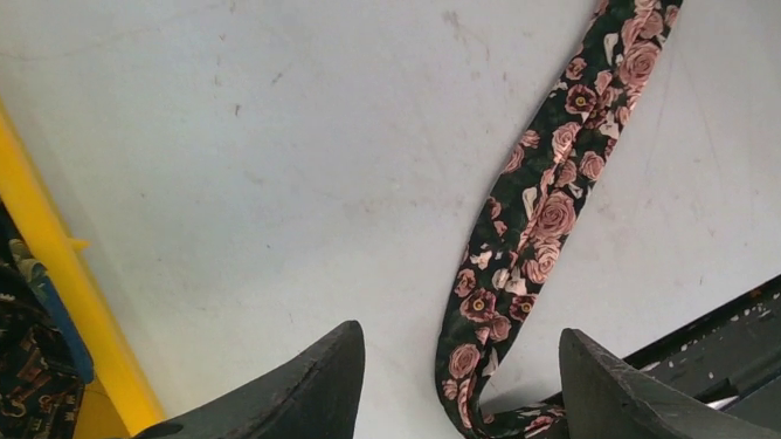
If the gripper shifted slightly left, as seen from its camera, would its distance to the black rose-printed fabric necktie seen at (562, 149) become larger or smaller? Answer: Larger.
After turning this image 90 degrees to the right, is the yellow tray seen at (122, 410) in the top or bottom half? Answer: Top.
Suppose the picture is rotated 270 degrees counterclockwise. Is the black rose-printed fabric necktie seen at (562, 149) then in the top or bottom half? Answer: Bottom.
